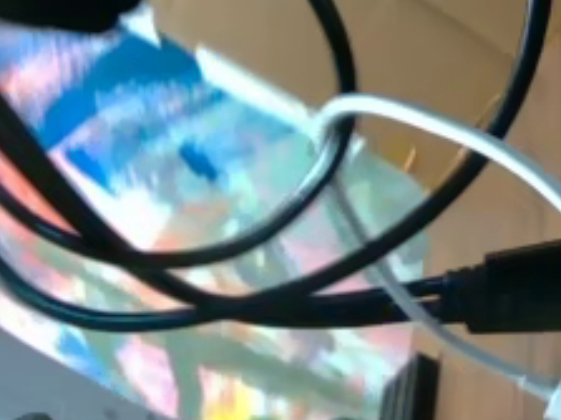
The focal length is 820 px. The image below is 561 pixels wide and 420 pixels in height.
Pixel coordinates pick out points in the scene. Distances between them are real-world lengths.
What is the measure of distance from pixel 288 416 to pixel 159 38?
0.690 meters

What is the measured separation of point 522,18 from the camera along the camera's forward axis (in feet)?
2.887

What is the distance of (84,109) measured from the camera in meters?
1.121

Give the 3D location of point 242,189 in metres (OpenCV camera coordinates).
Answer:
(-0.044, -0.028, 1.135)

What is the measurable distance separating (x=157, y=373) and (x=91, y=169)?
1.336 ft

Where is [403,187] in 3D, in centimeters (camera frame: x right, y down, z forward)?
(16.4, -3.0, 106.6)

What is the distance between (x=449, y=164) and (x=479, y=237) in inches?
9.95

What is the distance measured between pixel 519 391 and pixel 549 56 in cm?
45.2

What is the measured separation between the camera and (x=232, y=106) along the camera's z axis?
3.476 feet

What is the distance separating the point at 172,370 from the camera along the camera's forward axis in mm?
1409

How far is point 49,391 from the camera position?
1.706 feet

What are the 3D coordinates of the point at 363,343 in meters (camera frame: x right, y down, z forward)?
(0.132, 0.204, 1.259)

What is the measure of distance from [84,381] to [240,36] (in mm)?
558

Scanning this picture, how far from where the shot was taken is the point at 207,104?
1.067m

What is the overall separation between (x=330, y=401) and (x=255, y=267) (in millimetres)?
287

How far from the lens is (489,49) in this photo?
911 millimetres

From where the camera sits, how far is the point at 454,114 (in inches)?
38.37

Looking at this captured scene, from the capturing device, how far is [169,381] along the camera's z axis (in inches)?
56.24
